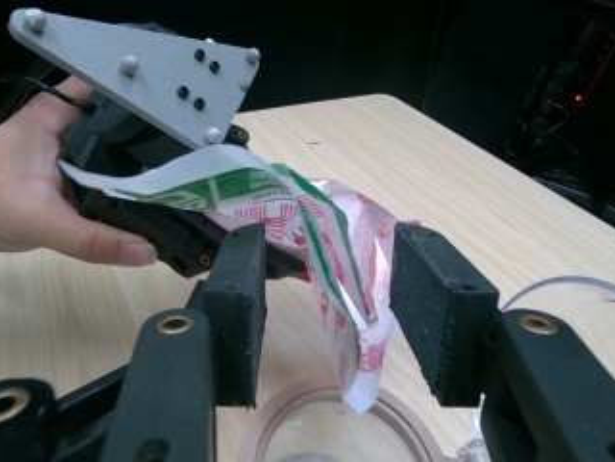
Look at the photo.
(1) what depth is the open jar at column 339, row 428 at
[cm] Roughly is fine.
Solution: 18 cm
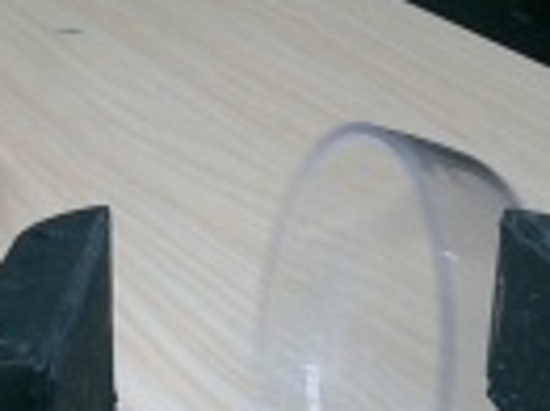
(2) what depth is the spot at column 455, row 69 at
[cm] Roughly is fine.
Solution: 57 cm
